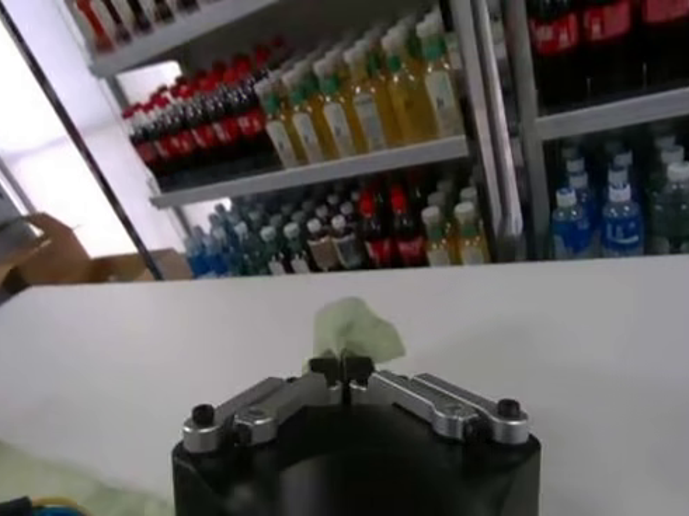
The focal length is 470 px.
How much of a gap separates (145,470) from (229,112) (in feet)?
2.87

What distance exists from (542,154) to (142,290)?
0.65 meters

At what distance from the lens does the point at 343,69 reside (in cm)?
90.9

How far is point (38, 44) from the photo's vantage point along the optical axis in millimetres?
2016

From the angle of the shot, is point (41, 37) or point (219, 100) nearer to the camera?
point (219, 100)

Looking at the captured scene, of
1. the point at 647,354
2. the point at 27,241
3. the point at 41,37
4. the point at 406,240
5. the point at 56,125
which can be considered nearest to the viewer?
the point at 647,354

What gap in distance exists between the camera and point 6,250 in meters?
2.73

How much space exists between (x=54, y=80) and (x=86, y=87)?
0.20 meters

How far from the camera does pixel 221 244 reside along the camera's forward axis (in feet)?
4.30

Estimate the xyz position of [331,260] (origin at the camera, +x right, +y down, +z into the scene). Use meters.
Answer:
(-0.031, 0.005, 1.108)

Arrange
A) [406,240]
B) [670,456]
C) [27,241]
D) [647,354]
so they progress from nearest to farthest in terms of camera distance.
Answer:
[670,456], [647,354], [406,240], [27,241]

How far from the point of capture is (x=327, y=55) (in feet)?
3.05

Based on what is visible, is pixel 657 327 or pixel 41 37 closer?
pixel 657 327

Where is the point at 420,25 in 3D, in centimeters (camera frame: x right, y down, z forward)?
(13.1, -40.2, 81.3)

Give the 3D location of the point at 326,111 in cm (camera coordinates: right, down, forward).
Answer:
(-3.7, -29.2, 93.2)

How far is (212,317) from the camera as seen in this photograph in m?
0.45

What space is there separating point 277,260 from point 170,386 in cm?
83.1

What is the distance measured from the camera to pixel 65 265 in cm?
251.3

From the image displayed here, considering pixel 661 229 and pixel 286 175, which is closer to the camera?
pixel 661 229

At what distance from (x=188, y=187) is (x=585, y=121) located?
0.91m

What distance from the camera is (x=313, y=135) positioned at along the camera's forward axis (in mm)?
974

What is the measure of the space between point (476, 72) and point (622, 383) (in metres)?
0.55

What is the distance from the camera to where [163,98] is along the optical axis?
1144mm
